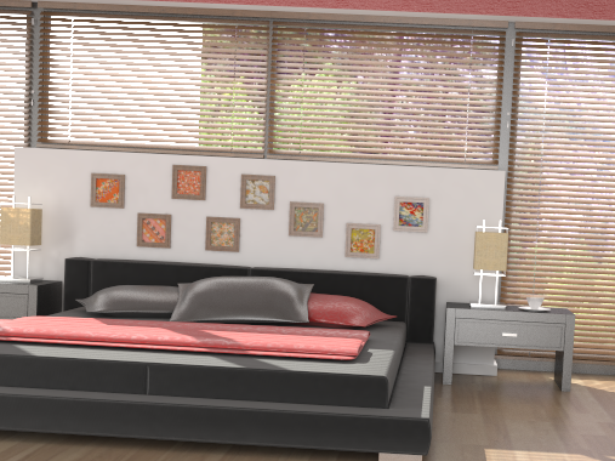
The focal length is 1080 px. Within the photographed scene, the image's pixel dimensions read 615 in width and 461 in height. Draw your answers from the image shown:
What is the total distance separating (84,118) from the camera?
6811mm

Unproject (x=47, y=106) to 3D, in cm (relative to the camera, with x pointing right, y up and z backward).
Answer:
(-159, 76, -683)

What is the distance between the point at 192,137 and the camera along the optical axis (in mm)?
6706

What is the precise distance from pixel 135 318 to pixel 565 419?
7.44 feet

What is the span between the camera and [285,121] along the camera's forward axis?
6657 mm

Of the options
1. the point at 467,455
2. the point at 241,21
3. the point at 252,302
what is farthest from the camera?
the point at 241,21

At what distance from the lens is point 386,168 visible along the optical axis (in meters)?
6.30

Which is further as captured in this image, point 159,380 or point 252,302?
point 252,302

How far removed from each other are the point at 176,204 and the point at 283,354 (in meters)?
2.30

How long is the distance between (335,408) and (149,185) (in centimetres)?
285

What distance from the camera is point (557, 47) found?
6433 mm

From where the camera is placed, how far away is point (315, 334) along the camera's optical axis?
5.02m

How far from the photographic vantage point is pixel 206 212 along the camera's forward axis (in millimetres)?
6433

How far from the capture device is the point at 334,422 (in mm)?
3883

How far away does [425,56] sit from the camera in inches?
260

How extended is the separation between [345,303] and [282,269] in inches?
25.6

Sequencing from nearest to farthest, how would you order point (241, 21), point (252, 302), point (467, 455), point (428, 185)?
point (467, 455) < point (252, 302) < point (428, 185) < point (241, 21)

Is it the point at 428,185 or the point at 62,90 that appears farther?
the point at 62,90

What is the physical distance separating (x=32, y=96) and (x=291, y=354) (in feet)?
10.7

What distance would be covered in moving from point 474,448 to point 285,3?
3.23 metres

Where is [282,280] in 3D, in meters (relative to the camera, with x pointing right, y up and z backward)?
(-0.13, -0.27, -5.75)

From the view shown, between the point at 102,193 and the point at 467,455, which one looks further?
the point at 102,193

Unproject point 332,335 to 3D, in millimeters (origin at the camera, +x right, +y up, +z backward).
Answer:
(119, -490, -5006)
